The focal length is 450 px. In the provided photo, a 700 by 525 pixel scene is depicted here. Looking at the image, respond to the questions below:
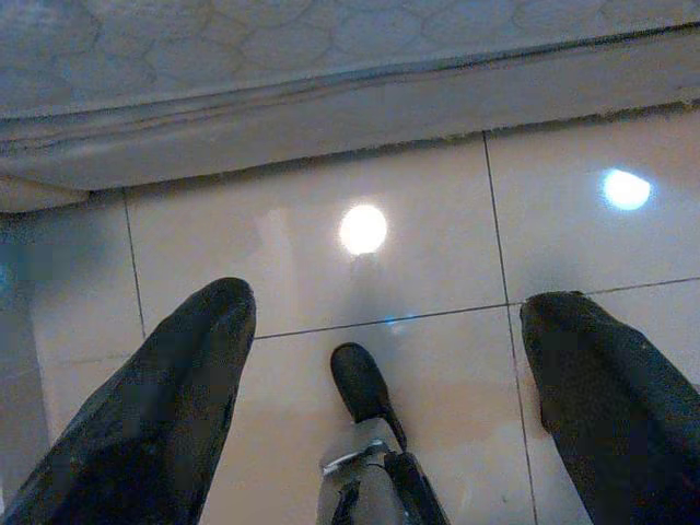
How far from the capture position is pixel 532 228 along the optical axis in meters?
0.663

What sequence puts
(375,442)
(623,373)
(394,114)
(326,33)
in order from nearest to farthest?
(623,373) → (326,33) → (375,442) → (394,114)

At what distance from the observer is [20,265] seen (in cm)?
68.2

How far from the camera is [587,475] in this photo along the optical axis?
0.079m

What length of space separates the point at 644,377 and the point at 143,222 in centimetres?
72.4

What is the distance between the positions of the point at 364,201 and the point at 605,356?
60.6 centimetres

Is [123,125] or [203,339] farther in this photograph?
[123,125]

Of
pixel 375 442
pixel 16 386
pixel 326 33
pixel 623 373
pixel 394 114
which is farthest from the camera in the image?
pixel 16 386

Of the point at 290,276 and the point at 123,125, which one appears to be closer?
the point at 123,125

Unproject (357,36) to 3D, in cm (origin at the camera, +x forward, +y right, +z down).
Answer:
(32.0, 0.2, -16.3)

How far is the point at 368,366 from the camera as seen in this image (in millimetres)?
661

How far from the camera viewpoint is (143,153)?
0.470 metres

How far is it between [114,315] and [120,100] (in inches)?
17.25

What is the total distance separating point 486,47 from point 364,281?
0.378 metres

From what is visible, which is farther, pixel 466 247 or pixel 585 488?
pixel 466 247

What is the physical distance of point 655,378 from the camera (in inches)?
2.64

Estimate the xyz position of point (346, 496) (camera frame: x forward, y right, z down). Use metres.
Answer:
(0.310, -0.006, 0.160)

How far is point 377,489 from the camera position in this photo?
1.036 ft

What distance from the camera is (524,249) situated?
2.179 ft

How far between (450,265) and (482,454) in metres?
0.291

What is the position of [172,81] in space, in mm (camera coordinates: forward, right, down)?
(341, -139, -140)

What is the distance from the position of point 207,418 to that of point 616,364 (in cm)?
6.7

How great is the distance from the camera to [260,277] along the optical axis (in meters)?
0.680
